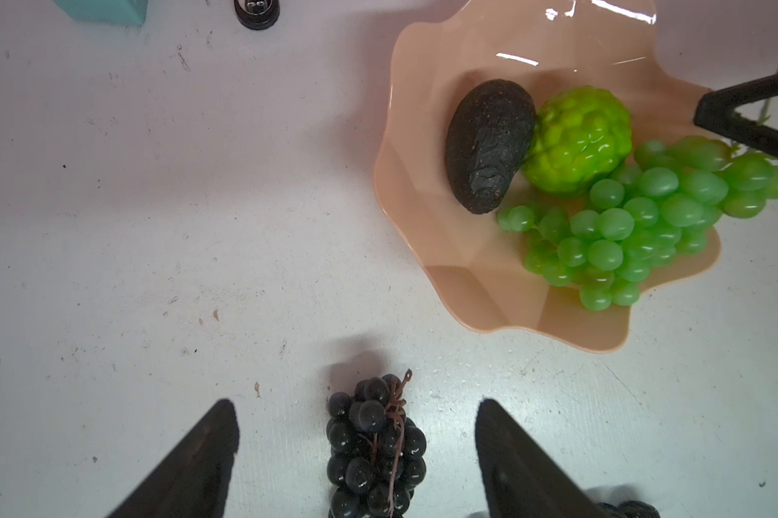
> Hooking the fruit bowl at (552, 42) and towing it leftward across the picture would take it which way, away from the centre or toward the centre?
toward the centre
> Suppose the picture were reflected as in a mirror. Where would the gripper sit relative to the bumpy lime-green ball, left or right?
right
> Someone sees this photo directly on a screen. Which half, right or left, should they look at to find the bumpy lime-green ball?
right
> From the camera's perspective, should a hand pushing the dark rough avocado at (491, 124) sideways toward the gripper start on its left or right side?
right
